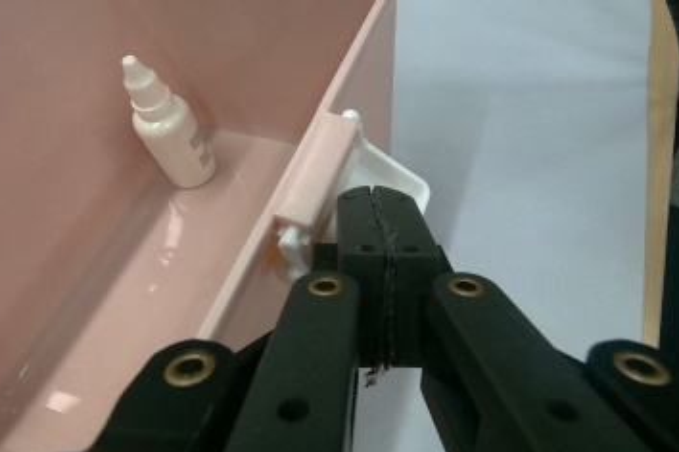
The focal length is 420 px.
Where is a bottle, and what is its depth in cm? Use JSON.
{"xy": [165, 125], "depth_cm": 21.3}
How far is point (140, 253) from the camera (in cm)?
23.5
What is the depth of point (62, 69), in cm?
19.8
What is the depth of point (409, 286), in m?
0.085
